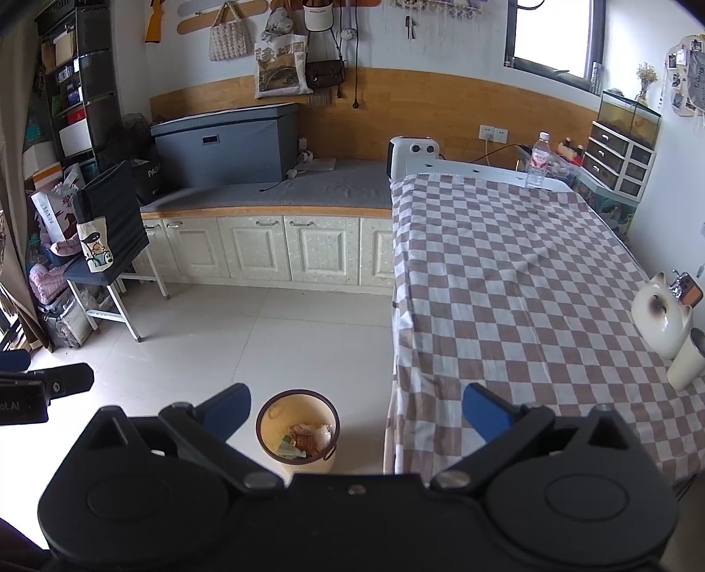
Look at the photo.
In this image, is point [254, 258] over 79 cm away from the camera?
yes
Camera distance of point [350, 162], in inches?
65.9
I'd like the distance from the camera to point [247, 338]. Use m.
1.454
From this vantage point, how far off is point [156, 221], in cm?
144.3
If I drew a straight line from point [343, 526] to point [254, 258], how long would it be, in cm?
164.6
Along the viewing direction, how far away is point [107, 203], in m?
1.030
